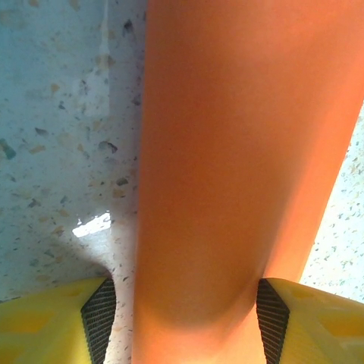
Checking: how far is the strip at (242, 152) from my camera right now? No need to be exact. 0.08 m
the move, not forward, that aims the claw at the strip at (242, 152)? No need to be exact. right: 0.01 m, then up: 0.04 m
